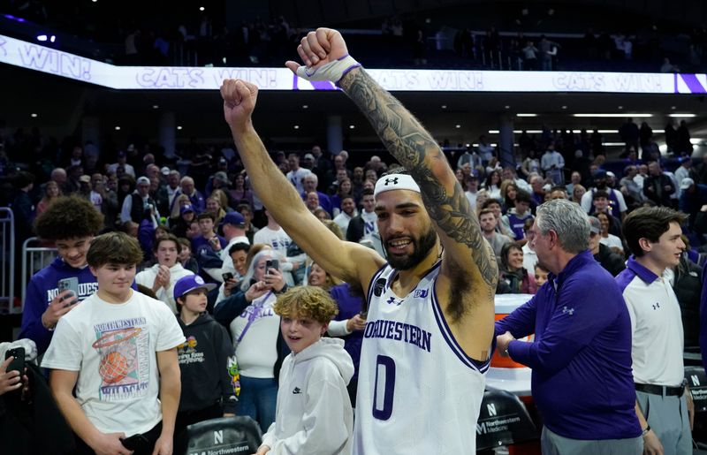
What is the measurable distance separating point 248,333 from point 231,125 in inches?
132

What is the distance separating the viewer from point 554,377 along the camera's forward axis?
311 cm

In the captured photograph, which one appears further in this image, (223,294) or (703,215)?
(703,215)

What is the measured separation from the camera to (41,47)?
16.0m

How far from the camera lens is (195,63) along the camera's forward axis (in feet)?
64.7

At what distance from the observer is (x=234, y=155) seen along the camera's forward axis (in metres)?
19.2

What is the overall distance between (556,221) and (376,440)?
1.62 meters

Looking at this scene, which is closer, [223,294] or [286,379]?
[286,379]

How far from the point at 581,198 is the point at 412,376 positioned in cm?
1047

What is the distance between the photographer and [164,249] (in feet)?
21.3

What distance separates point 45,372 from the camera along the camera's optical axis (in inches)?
148

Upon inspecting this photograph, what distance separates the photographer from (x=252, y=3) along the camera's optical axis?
82.2ft

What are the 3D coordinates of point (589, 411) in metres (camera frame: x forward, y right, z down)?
(3.02, 1.06, 0.83)

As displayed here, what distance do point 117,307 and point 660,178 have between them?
13856 millimetres

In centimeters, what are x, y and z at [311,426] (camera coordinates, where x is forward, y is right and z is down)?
(321, -20, 95)

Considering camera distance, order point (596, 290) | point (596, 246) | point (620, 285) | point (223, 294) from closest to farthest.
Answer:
point (596, 290) < point (620, 285) < point (223, 294) < point (596, 246)

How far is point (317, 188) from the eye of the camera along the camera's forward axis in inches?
600

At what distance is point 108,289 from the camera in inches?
143

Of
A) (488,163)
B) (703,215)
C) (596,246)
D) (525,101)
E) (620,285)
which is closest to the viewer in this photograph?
(620,285)

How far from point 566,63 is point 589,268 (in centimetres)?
2190

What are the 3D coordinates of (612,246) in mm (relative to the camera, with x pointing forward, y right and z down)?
(8805, 3412, 256)

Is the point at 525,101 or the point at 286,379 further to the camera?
the point at 525,101

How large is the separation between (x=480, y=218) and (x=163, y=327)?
214 inches
